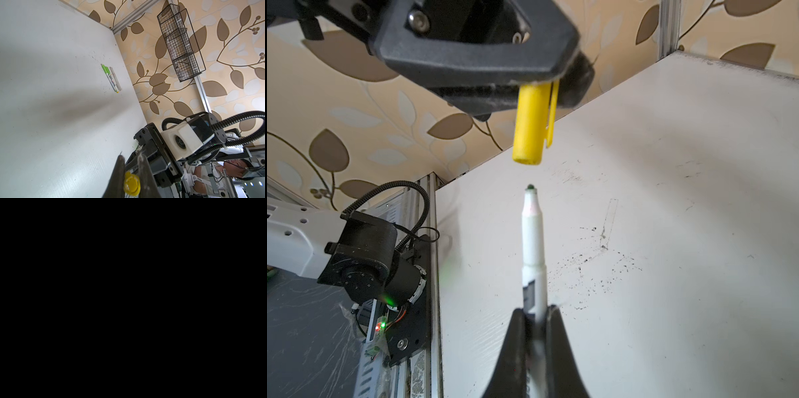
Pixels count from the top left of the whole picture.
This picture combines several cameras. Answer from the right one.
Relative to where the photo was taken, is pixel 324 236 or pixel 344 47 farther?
pixel 344 47

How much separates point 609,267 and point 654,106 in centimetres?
35.3

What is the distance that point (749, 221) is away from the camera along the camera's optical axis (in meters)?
0.275

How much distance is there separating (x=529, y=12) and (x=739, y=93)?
52.6 cm

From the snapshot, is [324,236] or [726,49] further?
[726,49]

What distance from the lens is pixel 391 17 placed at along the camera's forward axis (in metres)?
0.088

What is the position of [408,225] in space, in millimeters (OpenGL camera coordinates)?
(-280, -55, -504)

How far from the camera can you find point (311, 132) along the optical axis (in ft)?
1.544

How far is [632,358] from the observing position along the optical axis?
23.7 cm

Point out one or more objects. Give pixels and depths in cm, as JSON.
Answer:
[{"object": "uncapped white pen", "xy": [533, 241], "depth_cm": 8.6}, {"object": "yellow pen cap", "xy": [529, 123], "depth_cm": 7.8}]

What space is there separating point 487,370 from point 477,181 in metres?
0.347

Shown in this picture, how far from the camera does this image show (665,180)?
1.147ft

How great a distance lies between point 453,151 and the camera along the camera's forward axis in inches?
23.63

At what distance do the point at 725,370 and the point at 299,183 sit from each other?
80.7 cm

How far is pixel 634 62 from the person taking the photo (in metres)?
0.627

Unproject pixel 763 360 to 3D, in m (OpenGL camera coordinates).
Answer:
(0.209, -0.137, -0.204)

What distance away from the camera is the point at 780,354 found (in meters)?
0.203

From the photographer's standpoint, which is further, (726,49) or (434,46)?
(726,49)
